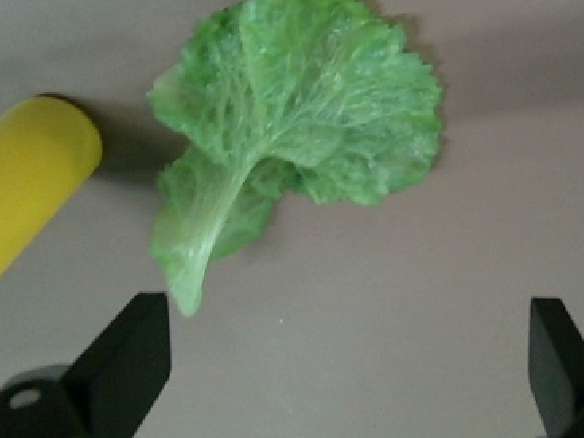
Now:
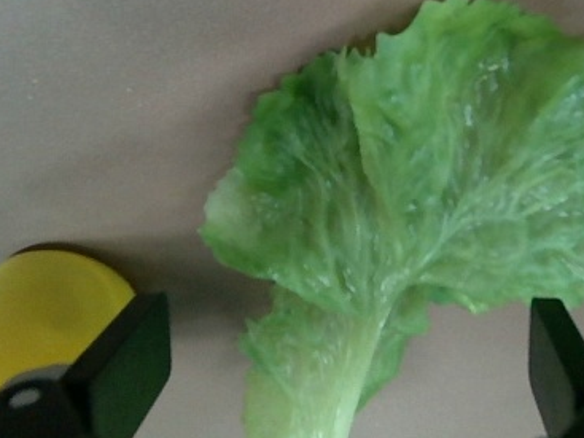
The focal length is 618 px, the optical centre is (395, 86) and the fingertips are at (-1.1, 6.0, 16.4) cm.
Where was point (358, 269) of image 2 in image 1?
[236, 138]
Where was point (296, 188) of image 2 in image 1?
[212, 84]
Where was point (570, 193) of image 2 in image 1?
[373, 119]
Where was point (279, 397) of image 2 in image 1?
[175, 220]
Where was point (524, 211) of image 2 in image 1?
[343, 124]
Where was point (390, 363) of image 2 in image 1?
[254, 221]
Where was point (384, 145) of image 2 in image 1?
[254, 54]
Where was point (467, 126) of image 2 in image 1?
[314, 61]
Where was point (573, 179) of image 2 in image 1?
[375, 110]
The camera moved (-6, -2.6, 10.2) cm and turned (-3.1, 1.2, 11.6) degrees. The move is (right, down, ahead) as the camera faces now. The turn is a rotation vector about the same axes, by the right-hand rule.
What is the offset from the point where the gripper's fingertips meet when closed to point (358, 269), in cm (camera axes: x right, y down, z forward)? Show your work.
In image 1: (236, 138)
Lens distortion: small
Without the rotation = (236, 138) rotated by (3.1, -1.2, -11.6) degrees = (233, 137)
Parallax in y = 137 - 269 = -132 px
Pixels from centre = 137 - 86 = 51 px
Depth = (focal length * move down - pixels from centre * move ahead) / parallax = (618 * (-2.6) - 51 * 10.2) / (-132) = (-1606.8 - 520.2) / (-132) = -2127 / (-132) = 16.1 cm
Right of the camera = (x - centre x) * depth / focal length = (358 - 395) * 16.1 / 618 = -1.0 cm
Down from the camera = (y - centre y) * depth / focal length = (269 - 86) * 16.1 / 618 = 4.8 cm
From the fingertips = (right, down, depth) - fingertips = (-1.0, 4.8, 16.1) - (-1.1, 6.0, 16.4) = (0.1, -1.2, -0.3) cm
Between the fingers? maybe
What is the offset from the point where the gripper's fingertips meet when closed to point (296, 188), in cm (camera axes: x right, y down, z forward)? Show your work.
In image 1: (212, 84)
Lens distortion: small
Without the rotation = (212, 84) rotated by (3.1, -1.2, -11.6) degrees = (198, 89)
Parallax in y = 89 - 188 = -99 px
Pixels from centre = 89 - 86 = 3 px
Depth = (focal length * move down - pixels from centre * move ahead) / parallax = (618 * (-2.6) - 3 * 10.2) / (-99) = (-1606.8 - 30.6) / (-99) = -1637.4 / (-99) = 16.5 cm
Right of the camera = (x - centre x) * depth / focal length = (296 - 395) * 16.5 / 618 = -2.6 cm
Down from the camera = (y - centre y) * depth / focal length = (188 - 86) * 16.5 / 618 = 2.7 cm
From the fingertips = (right, down, depth) - fingertips = (-2.6, 2.7, 16.5) - (-1.1, 6.0, 16.4) = (-1.5, -3.3, 0.1) cm
Between the fingers? no
